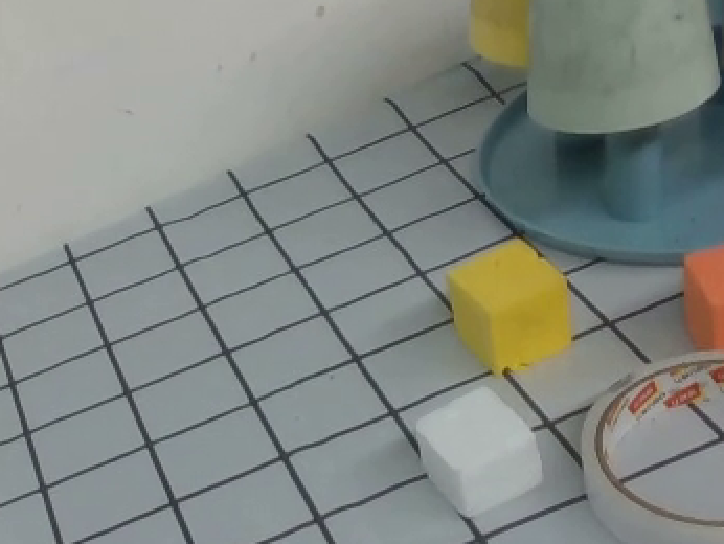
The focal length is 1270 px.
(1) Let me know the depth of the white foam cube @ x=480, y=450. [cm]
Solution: 44.6 cm
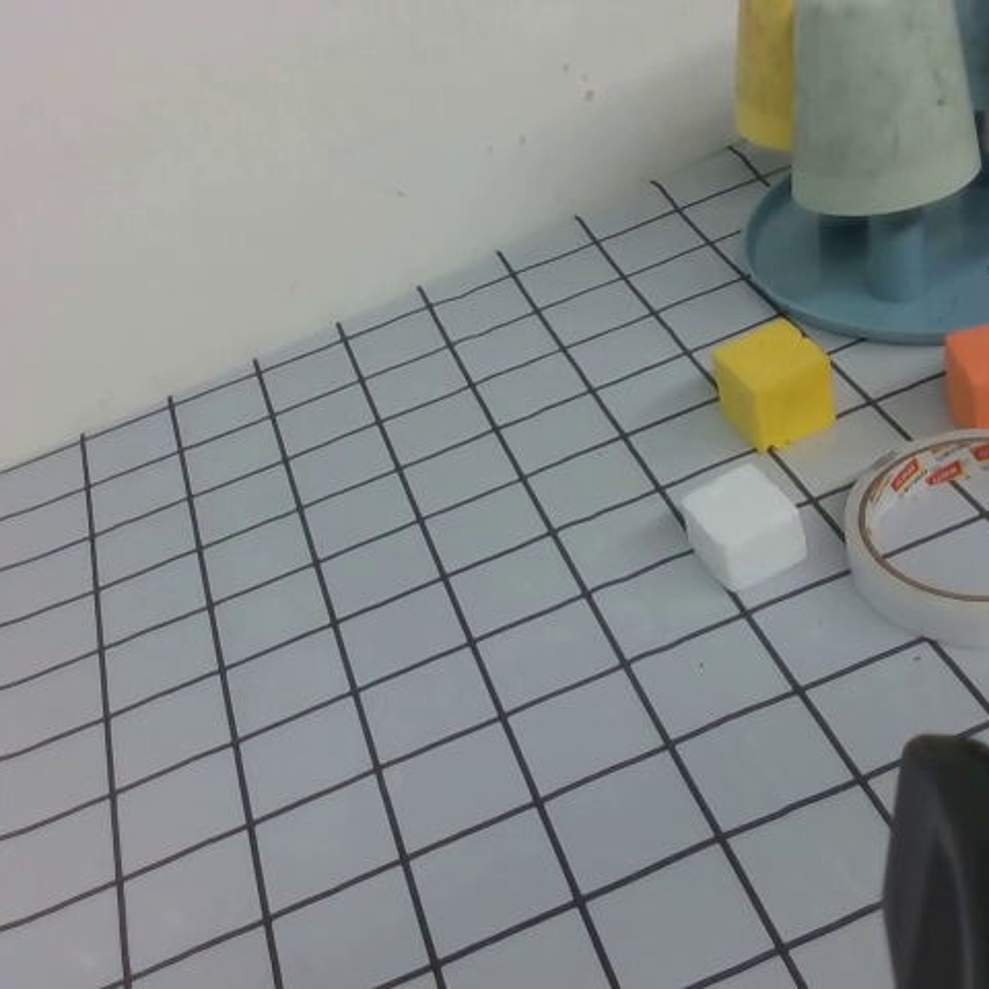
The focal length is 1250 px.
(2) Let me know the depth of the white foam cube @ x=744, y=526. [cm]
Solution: 44.8 cm
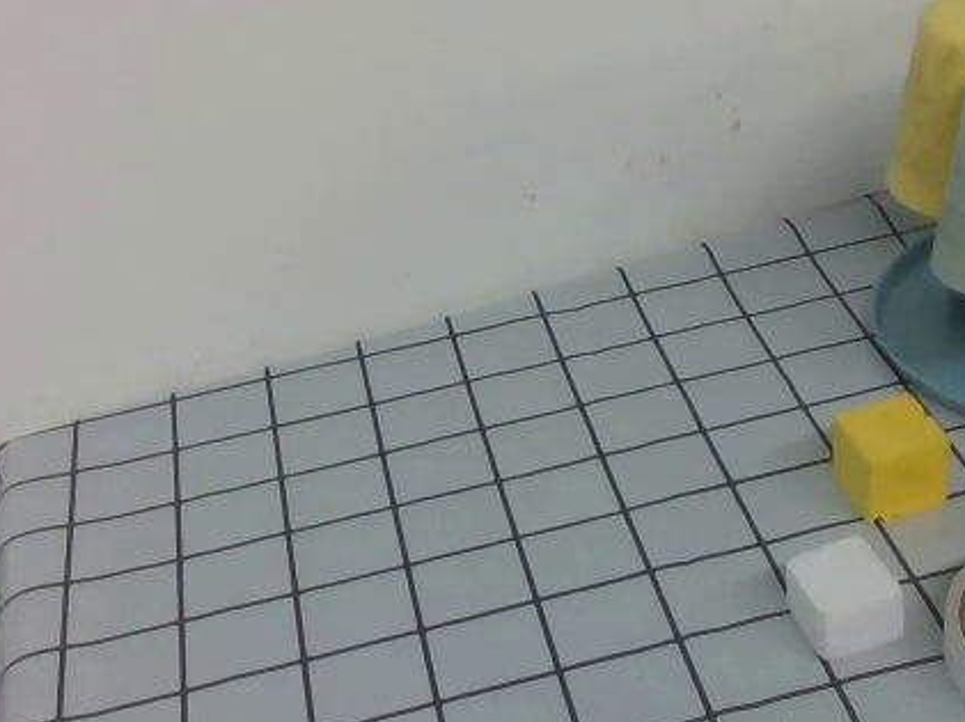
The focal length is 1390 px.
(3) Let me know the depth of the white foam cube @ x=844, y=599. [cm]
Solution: 50.5 cm
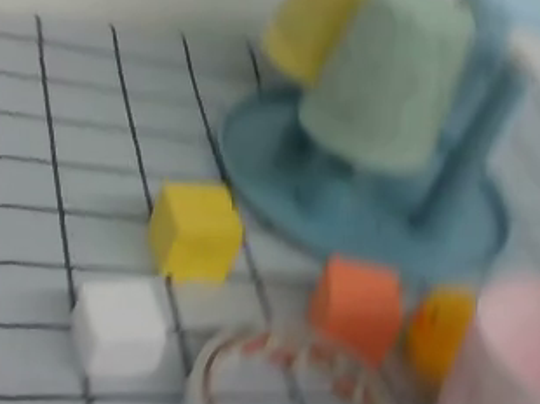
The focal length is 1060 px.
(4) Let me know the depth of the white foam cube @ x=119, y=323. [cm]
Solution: 44.7 cm
